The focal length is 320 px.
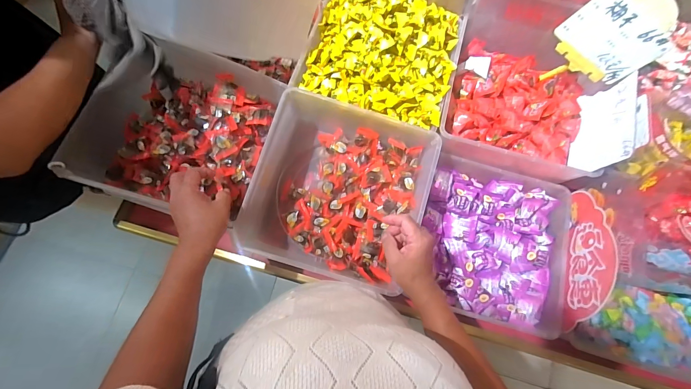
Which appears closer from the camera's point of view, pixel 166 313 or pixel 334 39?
pixel 166 313

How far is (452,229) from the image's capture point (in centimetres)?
64.8

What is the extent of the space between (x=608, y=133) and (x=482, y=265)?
323mm

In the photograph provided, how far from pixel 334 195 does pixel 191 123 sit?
31.0 cm

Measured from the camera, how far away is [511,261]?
2.060 ft

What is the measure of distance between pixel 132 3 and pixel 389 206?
526 mm

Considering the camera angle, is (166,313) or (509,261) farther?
(509,261)

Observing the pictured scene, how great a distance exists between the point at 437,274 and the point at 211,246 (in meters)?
0.42

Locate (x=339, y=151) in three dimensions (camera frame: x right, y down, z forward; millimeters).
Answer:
(-13, -87, 647)

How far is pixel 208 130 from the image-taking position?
599 mm

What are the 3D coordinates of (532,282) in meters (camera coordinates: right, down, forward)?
(0.358, 0.168, 0.605)

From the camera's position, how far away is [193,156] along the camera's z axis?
0.58 metres

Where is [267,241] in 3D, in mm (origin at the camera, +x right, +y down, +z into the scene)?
(-158, 94, 639)

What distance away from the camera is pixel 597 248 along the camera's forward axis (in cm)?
52.0

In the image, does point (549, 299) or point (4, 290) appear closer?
point (549, 299)

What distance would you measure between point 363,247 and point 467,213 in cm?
23.1

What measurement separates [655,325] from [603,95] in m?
0.43

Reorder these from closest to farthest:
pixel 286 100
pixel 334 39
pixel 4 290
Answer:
1. pixel 286 100
2. pixel 334 39
3. pixel 4 290

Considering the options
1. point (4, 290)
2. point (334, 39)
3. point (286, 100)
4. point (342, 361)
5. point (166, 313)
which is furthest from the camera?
point (4, 290)

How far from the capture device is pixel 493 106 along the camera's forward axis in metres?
0.66

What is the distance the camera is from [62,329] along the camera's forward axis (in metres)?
1.69

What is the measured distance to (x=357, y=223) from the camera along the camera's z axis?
61.4 centimetres

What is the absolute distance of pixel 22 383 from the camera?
1.61m
